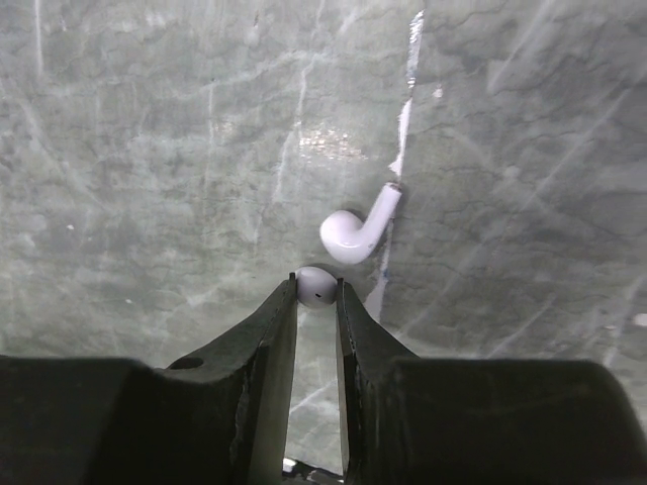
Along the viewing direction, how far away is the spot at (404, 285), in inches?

About 5.7 inches.

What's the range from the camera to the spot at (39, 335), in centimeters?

I'd estimate 24.0 centimeters.

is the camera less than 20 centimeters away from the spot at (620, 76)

Yes

